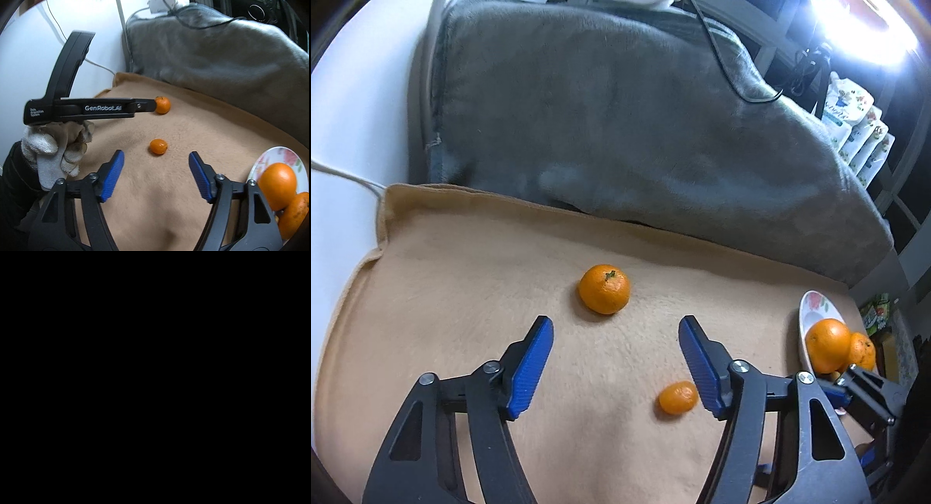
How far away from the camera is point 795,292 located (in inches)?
10.58

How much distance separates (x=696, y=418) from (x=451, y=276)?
0.210 m

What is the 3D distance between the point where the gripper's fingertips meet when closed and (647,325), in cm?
5.7

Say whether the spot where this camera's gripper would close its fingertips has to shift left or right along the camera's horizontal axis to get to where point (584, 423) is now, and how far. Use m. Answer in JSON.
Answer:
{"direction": "left", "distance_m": 0.020}

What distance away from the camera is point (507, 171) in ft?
0.610

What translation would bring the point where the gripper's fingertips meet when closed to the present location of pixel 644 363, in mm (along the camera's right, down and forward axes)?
(20, 41, 28)

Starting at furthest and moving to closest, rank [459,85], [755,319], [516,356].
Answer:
[755,319] > [459,85] > [516,356]

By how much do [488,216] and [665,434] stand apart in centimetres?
21.8

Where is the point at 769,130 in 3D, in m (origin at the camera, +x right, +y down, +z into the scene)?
(0.132, -0.110, 0.153)

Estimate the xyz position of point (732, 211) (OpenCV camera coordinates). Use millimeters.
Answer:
(106, -42, 196)

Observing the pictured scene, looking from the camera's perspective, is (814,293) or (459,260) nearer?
(459,260)

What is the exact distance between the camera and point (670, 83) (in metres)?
0.132

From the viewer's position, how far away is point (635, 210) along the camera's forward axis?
204mm

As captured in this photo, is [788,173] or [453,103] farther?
[788,173]

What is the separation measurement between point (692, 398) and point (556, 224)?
6.90 inches

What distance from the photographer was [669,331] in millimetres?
181

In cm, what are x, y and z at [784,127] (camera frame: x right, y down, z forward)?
(15.2, -11.8, 15.0)

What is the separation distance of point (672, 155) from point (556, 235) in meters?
0.116

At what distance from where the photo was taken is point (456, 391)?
0.197 ft

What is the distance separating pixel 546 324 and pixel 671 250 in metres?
0.161

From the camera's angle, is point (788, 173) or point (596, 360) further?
point (788, 173)

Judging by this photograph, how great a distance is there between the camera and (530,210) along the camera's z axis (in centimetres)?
19.4

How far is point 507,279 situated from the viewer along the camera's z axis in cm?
16.5

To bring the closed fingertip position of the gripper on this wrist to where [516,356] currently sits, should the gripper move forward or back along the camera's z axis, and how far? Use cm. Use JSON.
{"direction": "back", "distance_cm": 5.1}

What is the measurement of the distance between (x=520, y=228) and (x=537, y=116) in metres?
0.095

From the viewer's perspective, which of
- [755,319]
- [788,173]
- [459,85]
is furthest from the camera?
[755,319]

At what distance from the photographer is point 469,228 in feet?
0.568
